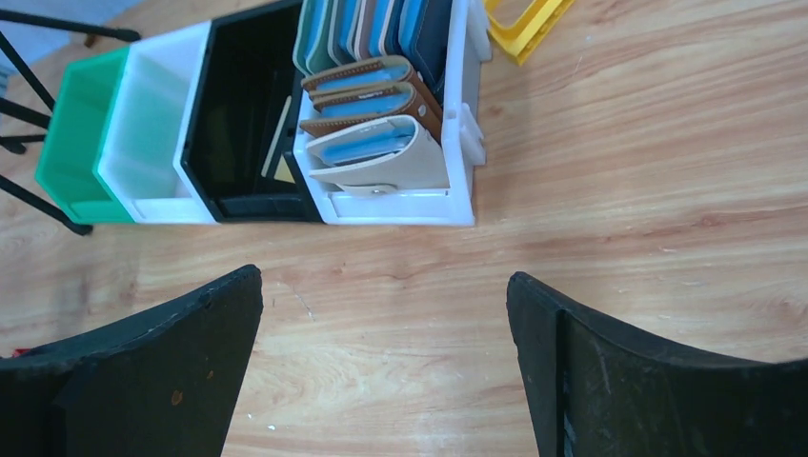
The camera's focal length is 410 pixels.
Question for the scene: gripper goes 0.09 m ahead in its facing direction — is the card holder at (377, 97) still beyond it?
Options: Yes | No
Yes
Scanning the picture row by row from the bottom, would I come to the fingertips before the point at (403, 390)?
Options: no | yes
no
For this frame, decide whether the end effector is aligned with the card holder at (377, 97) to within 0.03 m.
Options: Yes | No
Yes
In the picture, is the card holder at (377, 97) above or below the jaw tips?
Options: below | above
above
